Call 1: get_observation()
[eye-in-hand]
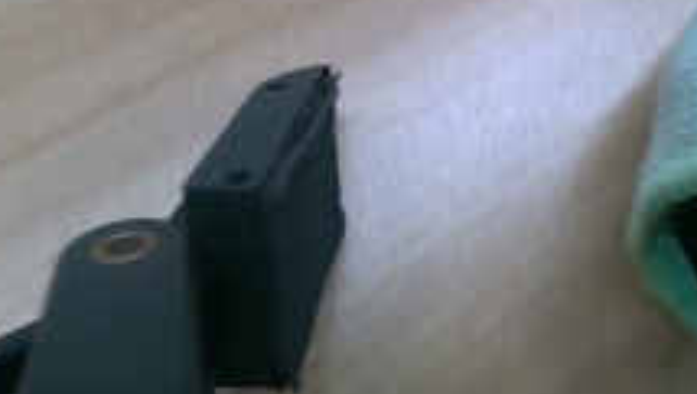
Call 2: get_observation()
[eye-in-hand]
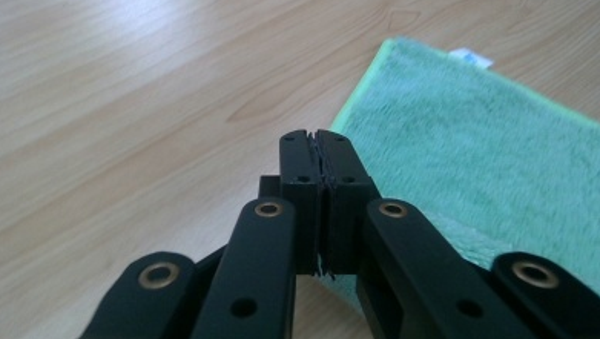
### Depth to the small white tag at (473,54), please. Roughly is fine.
21 cm from the camera.

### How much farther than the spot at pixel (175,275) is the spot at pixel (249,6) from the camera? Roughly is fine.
Roughly 15 cm.

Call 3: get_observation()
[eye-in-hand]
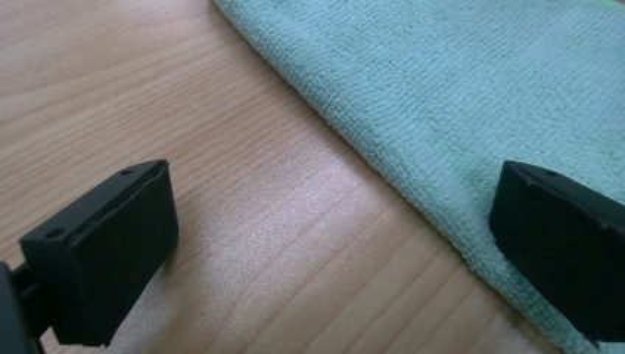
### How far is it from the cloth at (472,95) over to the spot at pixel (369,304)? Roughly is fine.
It comes to 7 cm.

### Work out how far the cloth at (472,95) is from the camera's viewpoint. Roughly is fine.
About 10 cm from the camera.

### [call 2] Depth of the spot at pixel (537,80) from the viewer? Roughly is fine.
21 cm from the camera.

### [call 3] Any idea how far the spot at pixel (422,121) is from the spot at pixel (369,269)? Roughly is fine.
5 cm or so.

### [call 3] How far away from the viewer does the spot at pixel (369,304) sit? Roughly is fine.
9 cm, roughly.

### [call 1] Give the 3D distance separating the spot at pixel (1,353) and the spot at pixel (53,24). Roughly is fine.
Just about 6 cm.

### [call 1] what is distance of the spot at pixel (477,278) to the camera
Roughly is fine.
Looks like 11 cm.

